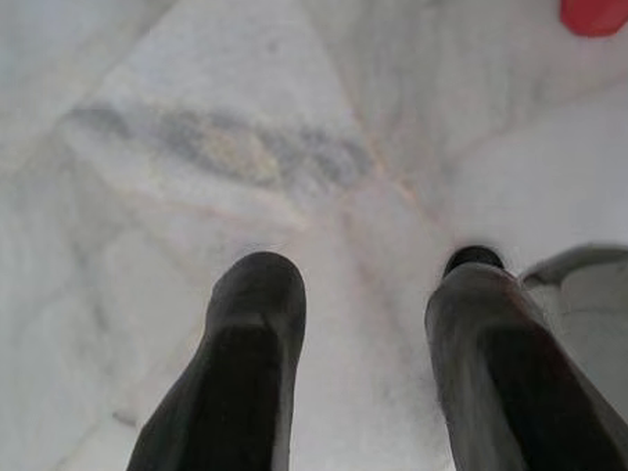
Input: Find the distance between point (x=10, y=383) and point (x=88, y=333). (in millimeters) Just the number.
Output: 126
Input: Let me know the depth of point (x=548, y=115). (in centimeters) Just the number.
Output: 63.4
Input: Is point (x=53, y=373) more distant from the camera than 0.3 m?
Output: Yes
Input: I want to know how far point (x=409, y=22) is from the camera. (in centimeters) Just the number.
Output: 66.6
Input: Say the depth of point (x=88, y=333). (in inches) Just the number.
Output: 27.6
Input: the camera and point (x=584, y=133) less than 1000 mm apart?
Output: Yes
